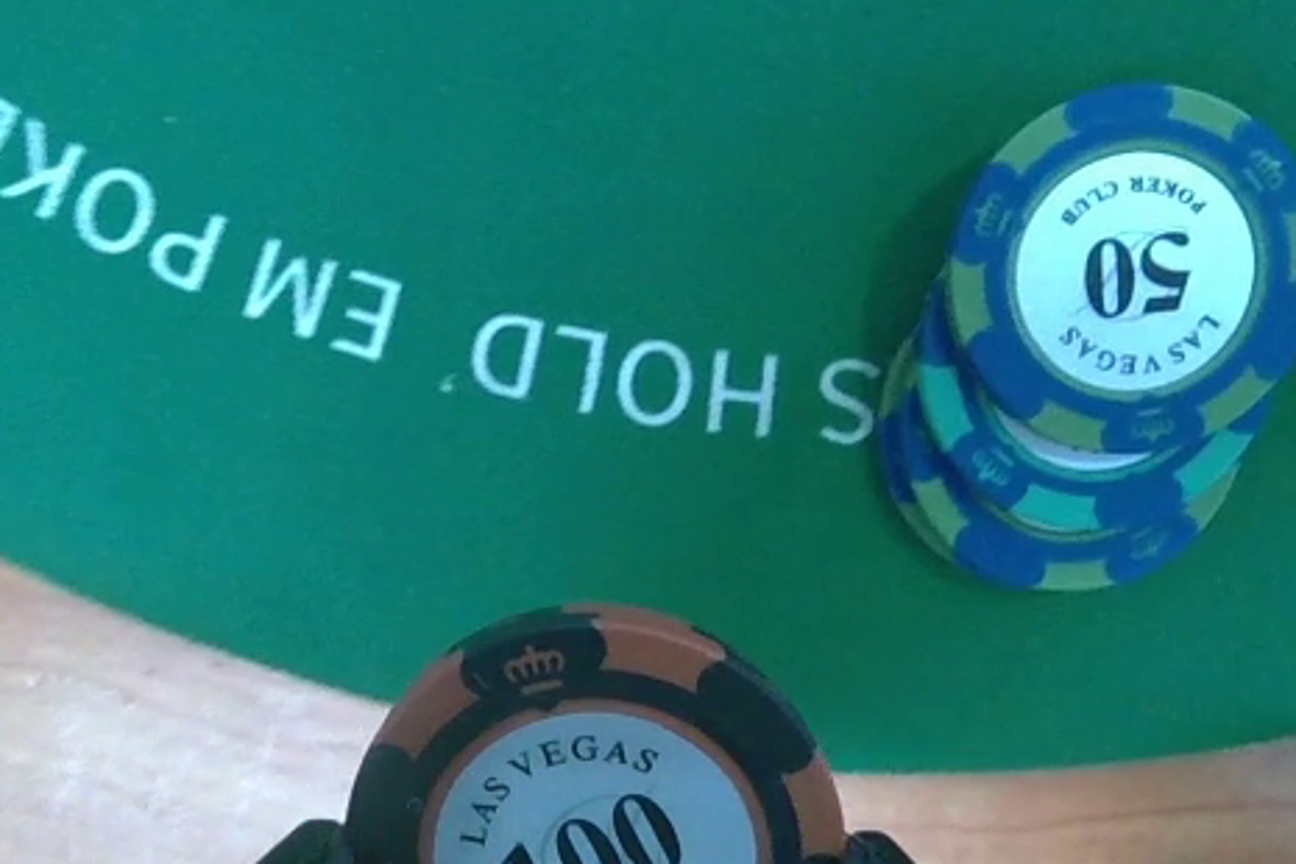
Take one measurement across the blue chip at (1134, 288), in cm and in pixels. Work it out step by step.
Real span: about 3.9 cm
Edge pixels: (1134, 85), (1134, 450)
Span in the image = 450 - 85 = 365 px
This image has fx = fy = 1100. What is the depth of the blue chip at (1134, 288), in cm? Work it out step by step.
Distance from the camera = focal length * real span / span in the image = 1100 * 3.9 / 365 = 11.8 cm
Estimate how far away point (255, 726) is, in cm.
14.9
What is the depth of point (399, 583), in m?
0.142
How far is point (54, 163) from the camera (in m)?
0.137
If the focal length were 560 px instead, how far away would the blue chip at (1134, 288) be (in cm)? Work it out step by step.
Distance from the camera = focal length * real span / span in the image = 560 * 3.9 / 365 = 6.0 cm
